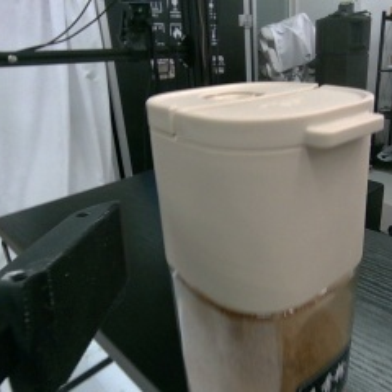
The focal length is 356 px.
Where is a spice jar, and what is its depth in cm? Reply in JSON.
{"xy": [263, 237], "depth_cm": 8.9}
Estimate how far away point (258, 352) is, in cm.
10.4
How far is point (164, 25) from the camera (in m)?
1.945
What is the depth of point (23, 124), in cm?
159.3
